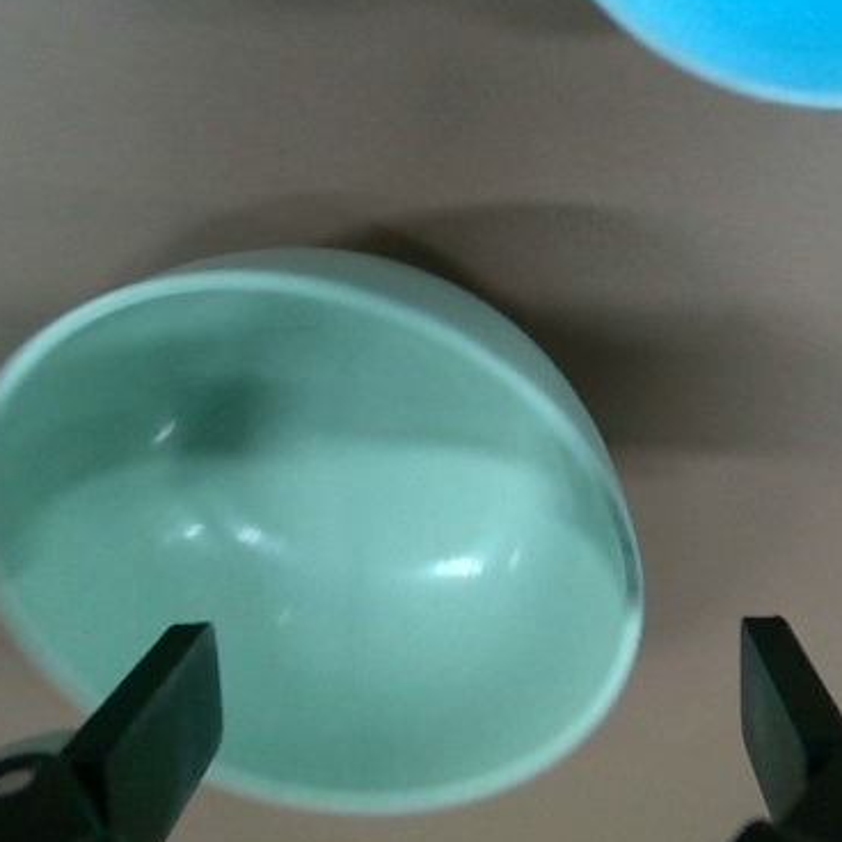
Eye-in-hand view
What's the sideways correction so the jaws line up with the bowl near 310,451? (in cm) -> 4.8 cm left
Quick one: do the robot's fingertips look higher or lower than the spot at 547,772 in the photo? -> Higher
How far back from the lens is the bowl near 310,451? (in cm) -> About 22.9 cm
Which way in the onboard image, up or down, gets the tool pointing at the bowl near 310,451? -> Up
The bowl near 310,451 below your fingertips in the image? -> No
